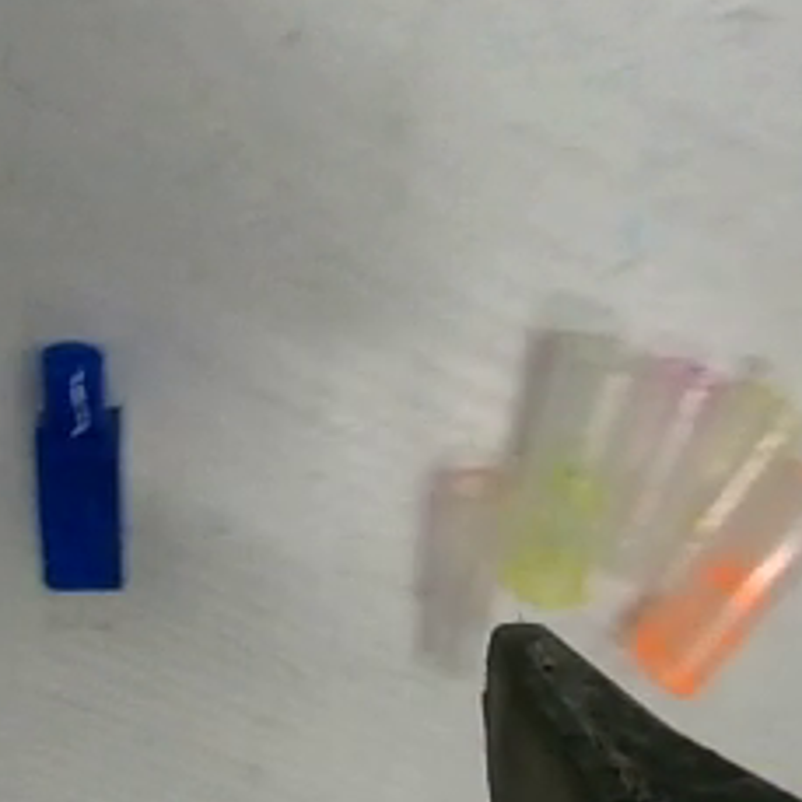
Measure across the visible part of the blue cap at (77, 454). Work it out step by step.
Actual size ≈ 3.6 cm
Edges: (74, 341), (81, 593)
Apparent size = √((81 - 74)² + (593 - 341)²) = 252 px
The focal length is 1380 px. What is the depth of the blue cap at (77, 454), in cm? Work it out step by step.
Depth = focal length · actual size / apparent size = 1380 · 3.6 / 252 = 19.7 cm
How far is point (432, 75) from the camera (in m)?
0.17
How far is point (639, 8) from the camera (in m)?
0.17
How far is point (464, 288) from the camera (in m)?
0.19
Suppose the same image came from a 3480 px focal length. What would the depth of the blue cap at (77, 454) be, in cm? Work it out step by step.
Depth = focal length · actual size / apparent size = 3480 · 3.6 / 252 = 49.7 cm
